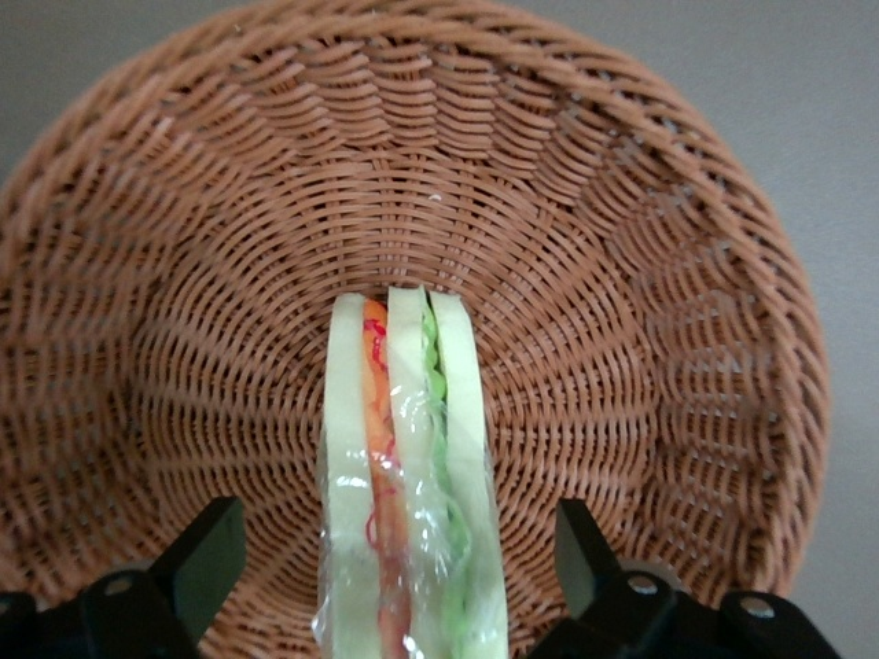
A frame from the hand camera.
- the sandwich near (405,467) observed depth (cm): 15.3
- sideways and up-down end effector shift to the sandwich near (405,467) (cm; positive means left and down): [-0.1, -1.6]
